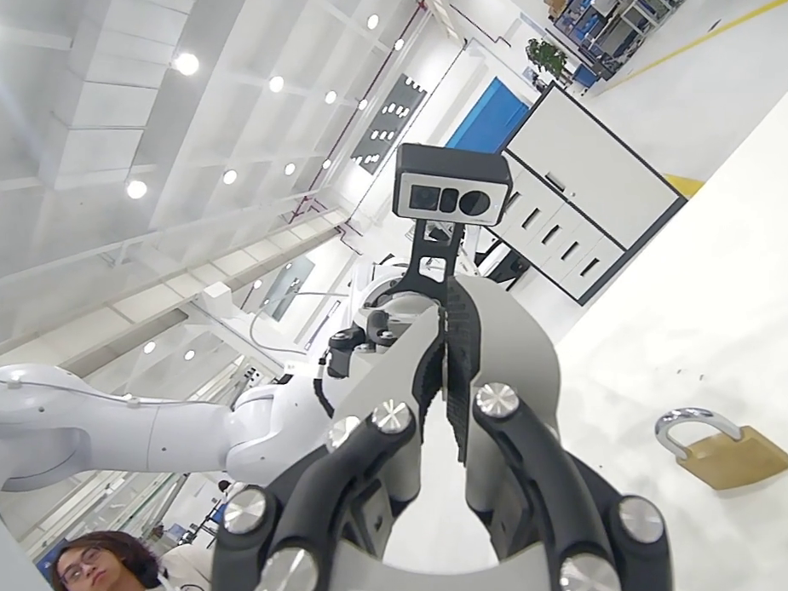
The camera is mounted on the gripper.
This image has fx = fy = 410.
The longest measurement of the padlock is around 6.2 centimeters.
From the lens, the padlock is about 20.3 centimeters away.
